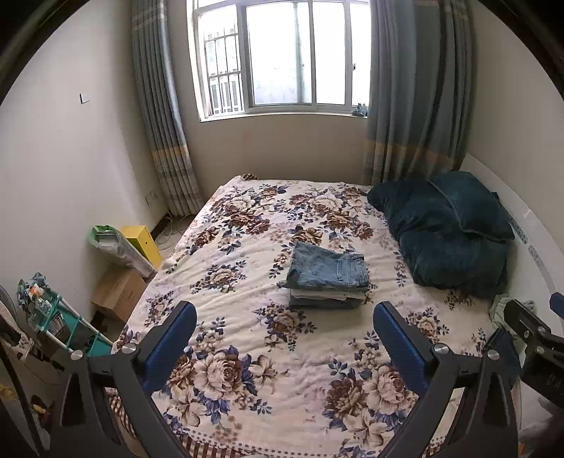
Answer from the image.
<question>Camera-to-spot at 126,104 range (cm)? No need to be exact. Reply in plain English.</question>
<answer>Around 124 centimeters.</answer>
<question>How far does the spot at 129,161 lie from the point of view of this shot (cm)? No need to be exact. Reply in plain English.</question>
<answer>The depth is 149 centimeters.</answer>
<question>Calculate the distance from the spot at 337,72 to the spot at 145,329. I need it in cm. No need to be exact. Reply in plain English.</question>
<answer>My estimate is 207 centimeters.</answer>
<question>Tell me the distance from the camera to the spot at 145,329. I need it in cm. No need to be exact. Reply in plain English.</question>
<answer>About 75 centimeters from the camera.</answer>
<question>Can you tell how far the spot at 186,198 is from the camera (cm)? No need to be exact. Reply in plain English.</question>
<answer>202 centimeters.</answer>
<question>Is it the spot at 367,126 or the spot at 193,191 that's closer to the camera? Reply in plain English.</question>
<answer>The spot at 367,126 is closest.</answer>
